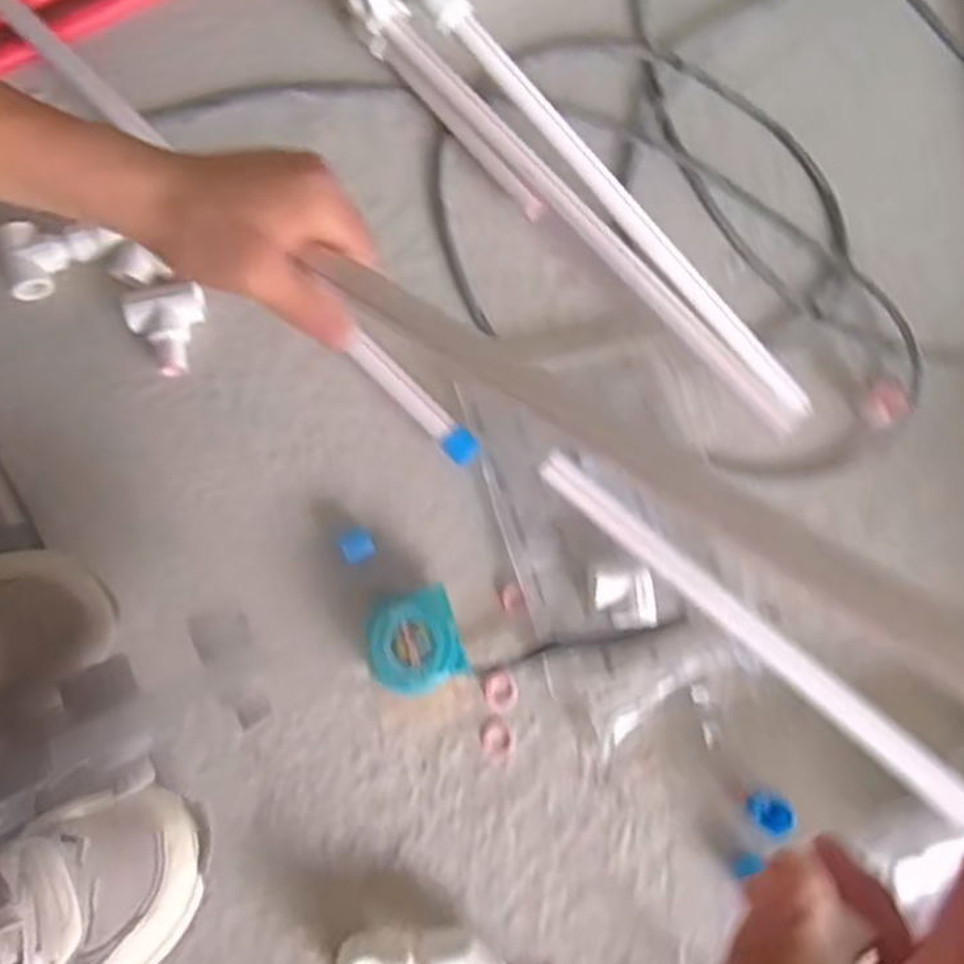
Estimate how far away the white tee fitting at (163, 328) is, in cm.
63.6
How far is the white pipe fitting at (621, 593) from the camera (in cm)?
57.7
